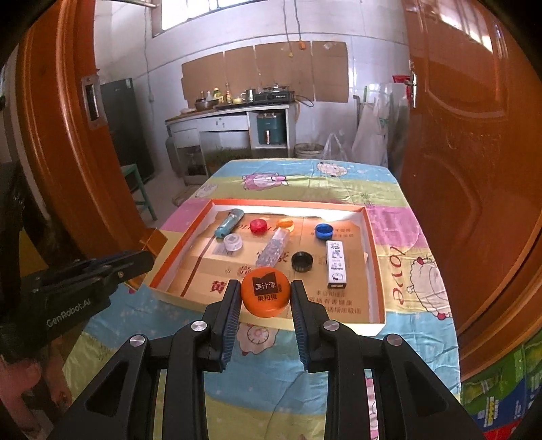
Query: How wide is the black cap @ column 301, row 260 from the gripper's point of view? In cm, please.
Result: 3.0 centimeters.
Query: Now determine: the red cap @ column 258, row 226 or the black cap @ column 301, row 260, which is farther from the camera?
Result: The red cap.
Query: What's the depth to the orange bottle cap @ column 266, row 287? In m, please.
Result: 0.119 meters.
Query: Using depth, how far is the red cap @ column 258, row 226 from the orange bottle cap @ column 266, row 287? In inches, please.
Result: 9.6 inches.
